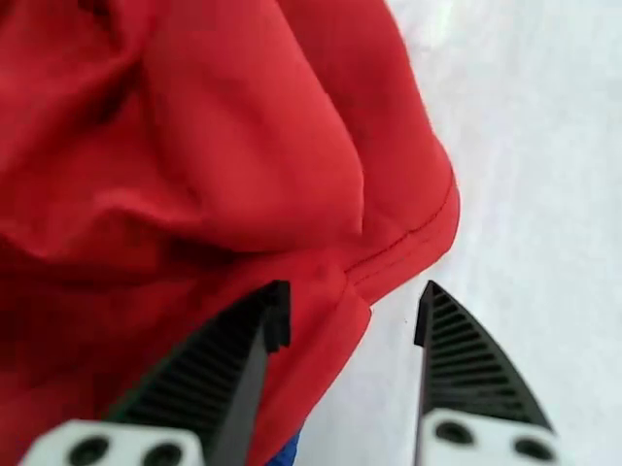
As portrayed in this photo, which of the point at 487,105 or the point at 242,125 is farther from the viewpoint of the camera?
the point at 487,105

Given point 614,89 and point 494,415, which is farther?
point 614,89

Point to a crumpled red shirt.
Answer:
[195,165]

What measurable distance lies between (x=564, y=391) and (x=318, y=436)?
93mm

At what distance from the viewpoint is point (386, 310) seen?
166mm

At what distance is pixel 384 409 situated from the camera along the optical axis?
16.9cm

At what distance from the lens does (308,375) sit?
0.488 feet

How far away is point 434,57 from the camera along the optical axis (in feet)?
0.515

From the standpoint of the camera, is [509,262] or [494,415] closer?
[494,415]

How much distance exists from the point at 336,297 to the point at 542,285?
0.074m

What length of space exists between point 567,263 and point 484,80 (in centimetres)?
7.1

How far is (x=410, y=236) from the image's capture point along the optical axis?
0.146 meters

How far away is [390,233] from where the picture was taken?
0.146 metres

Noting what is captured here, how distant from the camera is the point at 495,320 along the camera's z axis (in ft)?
0.524

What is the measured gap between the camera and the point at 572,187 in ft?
0.499

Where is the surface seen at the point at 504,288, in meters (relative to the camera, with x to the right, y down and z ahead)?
(0.070, 0.020, 0.158)

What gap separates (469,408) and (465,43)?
126mm

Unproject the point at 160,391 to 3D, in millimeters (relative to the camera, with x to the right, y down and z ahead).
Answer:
(-30, 31, 87)
